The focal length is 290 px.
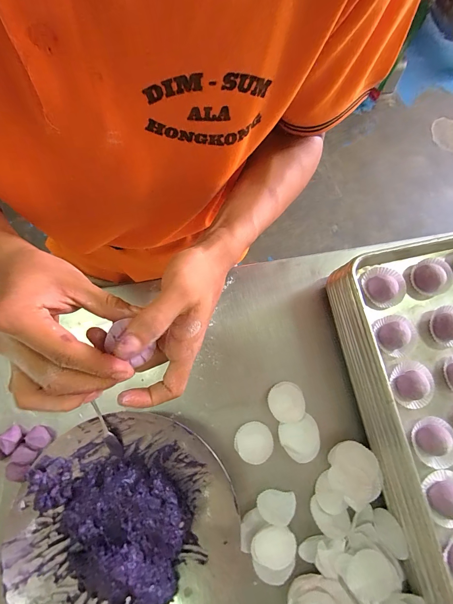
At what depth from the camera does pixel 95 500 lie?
409 mm

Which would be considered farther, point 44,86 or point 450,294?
point 450,294

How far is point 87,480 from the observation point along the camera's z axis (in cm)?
43.8

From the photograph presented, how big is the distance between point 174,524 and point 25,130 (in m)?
0.48

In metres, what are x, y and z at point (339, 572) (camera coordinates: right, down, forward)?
(0.158, 0.379, 0.408)

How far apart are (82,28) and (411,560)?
65.0 centimetres

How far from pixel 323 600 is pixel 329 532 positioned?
0.08 meters

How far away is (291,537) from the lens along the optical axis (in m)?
0.43

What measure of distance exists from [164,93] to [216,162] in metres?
0.08

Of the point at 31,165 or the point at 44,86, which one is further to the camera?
the point at 31,165

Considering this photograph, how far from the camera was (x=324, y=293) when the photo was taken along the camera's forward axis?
524 millimetres

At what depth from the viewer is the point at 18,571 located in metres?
0.39

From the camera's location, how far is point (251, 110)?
0.752 feet

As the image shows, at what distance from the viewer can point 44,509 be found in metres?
0.40

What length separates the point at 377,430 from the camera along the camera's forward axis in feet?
1.39

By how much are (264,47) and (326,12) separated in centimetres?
4.2

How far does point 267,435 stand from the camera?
1.513 ft

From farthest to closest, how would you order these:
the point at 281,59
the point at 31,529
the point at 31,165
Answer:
the point at 31,529 > the point at 31,165 > the point at 281,59

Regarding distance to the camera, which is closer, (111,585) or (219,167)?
(219,167)

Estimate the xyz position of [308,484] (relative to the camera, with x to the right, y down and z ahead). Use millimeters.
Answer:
(127, 284, 454)

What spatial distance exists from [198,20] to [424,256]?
0.42 meters

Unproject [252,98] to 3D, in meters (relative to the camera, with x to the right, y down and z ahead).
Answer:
(0.020, -0.153, 0.219)

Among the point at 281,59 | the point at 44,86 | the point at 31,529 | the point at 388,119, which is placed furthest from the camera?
the point at 388,119
